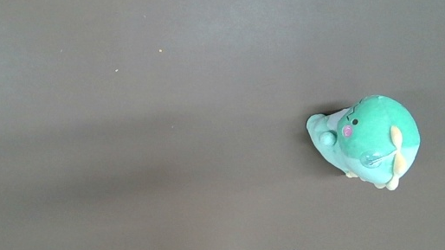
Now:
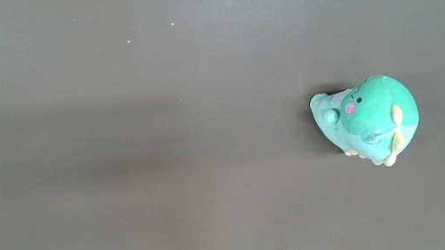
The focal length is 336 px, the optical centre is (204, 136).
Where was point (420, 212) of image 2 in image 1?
[431, 233]
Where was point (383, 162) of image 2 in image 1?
[386, 185]
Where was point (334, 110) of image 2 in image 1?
[331, 132]
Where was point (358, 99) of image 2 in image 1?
[354, 121]
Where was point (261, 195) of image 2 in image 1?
[260, 222]
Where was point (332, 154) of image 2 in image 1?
[333, 176]
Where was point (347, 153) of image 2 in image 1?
[348, 175]
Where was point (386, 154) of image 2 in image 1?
[388, 178]
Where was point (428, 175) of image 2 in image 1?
[436, 193]
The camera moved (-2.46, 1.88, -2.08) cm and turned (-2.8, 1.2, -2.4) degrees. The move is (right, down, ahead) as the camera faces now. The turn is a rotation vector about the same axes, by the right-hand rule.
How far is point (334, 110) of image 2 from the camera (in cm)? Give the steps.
Same point in image 1: (331, 132)
Lens distortion: small
Without the rotation = (331, 132) rotated by (2.8, -1.2, 2.4) degrees = (324, 121)
Disparity in y = 121 - 110 = 11 px
Pixels from centre = 121 - 136 = -15 px
Depth = (focal length * move down - pixels from centre * move ahead) / disparity = (336 * 1.88 - (-15) * (-2.08)) / 11 = (631.68 - 31.2) / 11 = 600.48 / 11 = 54.6 cm
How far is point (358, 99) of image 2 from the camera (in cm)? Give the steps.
Same point in image 1: (354, 121)
Lens distortion: small
Without the rotation = (354, 121) rotated by (2.8, -1.2, 2.4) degrees = (347, 111)
Disparity in y = 111 - 99 = 12 px
Pixels from centre = 111 - 136 = -25 px
Depth = (focal length * move down - pixels from centre * move ahead) / disparity = (336 * 1.88 - (-25) * (-2.08)) / 12 = (631.68 - 52) / 12 = 579.68 / 12 = 48.3 cm
